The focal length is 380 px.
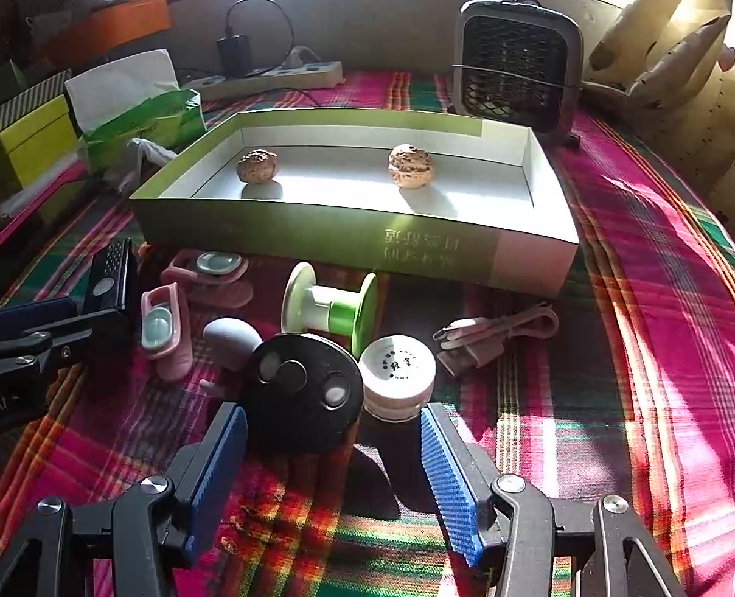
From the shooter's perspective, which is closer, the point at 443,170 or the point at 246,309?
the point at 246,309

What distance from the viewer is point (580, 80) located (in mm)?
242

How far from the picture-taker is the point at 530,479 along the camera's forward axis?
0.366 ft

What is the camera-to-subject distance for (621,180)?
271 mm

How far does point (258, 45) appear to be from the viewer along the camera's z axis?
55.3 centimetres

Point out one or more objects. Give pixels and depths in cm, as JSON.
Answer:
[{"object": "plaid tablecloth", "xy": [634, 334], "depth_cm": 15.4}, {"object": "shallow green-sided cardboard box", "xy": [508, 256], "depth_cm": 15.7}, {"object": "black round two-buttoned gadget", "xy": [304, 388], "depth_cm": 11.6}]

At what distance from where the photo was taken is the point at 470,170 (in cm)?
25.5

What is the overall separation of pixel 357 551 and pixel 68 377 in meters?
0.157

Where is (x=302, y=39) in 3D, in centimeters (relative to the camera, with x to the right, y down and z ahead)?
(-10.2, -46.1, 54.3)

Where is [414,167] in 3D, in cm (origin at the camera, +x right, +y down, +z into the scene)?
(2.9, -8.0, 21.8)

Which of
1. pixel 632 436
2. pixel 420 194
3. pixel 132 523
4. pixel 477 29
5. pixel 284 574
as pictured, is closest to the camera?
pixel 132 523

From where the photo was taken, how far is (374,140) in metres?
0.275

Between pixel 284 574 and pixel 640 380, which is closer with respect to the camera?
pixel 284 574

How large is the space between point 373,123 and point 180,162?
0.145 metres

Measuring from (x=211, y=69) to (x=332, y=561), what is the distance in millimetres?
774

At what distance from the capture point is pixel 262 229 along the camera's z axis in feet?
0.583

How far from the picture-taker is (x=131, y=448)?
118 millimetres

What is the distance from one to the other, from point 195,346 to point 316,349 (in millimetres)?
67
